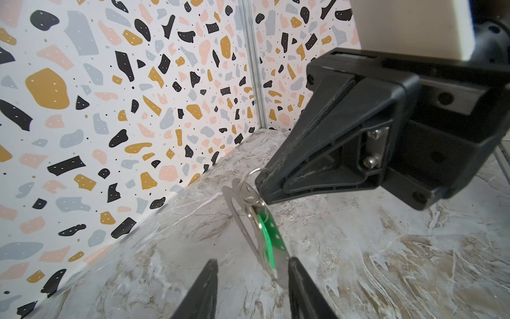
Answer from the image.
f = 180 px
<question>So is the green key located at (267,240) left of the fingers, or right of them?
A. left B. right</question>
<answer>B</answer>
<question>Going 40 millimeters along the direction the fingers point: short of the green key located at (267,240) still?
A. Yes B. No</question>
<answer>B</answer>
